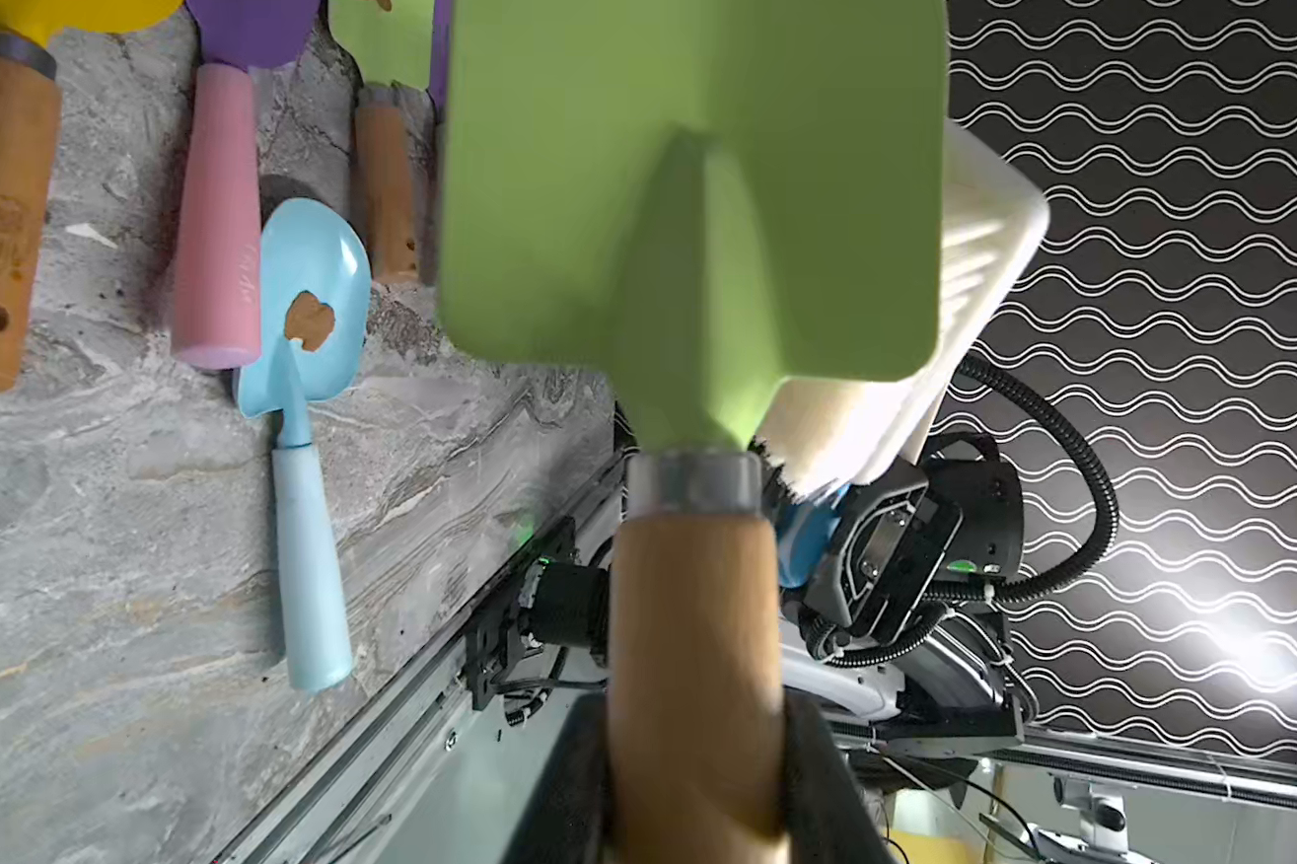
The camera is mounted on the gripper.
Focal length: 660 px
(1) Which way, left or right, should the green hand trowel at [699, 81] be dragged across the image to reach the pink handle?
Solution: left
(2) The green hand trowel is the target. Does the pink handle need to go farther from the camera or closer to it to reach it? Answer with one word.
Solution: closer
